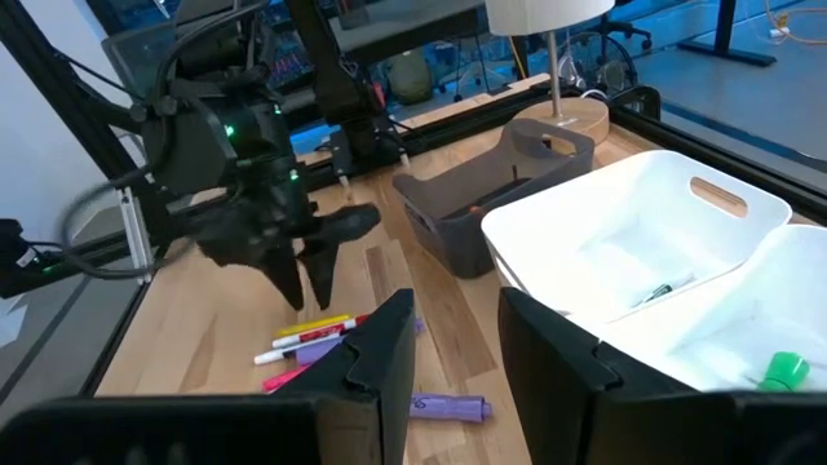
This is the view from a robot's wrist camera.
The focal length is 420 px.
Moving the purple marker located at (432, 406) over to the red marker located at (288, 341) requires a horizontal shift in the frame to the left.
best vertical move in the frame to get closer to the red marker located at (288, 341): down
